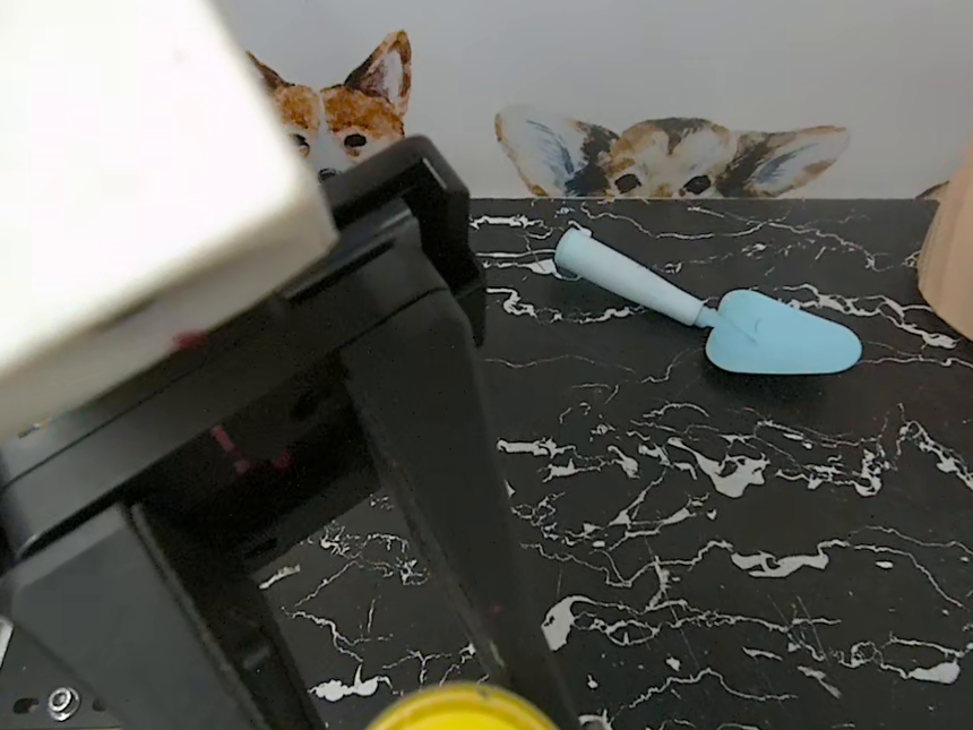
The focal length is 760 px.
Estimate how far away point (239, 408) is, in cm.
10.8
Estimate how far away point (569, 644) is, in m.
0.375
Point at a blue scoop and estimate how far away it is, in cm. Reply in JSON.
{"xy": [766, 337], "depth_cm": 48.1}
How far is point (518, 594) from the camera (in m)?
0.111
